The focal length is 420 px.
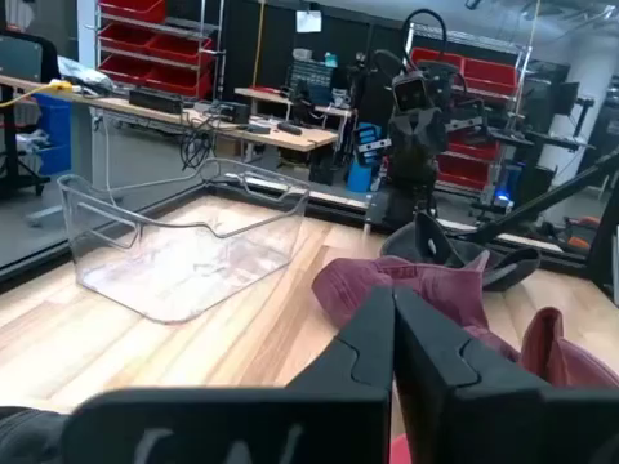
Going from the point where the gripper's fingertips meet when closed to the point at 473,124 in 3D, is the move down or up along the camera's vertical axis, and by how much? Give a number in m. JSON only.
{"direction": "up", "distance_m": 0.168}

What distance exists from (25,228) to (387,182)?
2518 millimetres

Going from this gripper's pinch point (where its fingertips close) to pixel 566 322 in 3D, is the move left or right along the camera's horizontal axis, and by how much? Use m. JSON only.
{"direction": "right", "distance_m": 0.333}

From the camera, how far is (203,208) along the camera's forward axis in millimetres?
740

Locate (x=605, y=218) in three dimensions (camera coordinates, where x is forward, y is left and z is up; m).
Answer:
(0.674, -0.516, 0.024)

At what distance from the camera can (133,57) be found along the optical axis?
508.4 centimetres

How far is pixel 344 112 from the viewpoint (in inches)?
180.30

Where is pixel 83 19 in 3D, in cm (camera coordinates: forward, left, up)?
(504.3, 256.4, 242.1)

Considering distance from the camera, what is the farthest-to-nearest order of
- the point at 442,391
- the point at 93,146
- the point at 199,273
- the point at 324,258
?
the point at 93,146, the point at 324,258, the point at 199,273, the point at 442,391

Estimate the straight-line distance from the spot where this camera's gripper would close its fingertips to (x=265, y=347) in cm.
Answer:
31.2

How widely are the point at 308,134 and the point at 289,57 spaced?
3093 millimetres

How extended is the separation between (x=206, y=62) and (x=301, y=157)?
3.469 metres

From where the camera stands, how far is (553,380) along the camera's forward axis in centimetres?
32.0

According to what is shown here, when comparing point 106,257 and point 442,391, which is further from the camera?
point 106,257

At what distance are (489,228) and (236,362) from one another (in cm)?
53.6

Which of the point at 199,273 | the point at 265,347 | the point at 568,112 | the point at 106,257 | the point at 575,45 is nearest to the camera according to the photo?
the point at 265,347

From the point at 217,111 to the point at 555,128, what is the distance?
3.272 metres

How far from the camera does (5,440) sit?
0.780 feet

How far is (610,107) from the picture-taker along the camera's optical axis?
395.3 centimetres

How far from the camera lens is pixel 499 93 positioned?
4.295 metres

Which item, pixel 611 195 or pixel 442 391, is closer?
pixel 442 391

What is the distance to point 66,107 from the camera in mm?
3100

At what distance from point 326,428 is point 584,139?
4830mm

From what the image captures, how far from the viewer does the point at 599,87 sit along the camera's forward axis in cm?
414.9

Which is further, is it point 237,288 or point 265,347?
point 237,288

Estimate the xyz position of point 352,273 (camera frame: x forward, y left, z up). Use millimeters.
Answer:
(457, -48, -46)

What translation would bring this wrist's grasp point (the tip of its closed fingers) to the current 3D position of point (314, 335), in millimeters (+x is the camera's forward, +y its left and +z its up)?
(321, 16, -86)
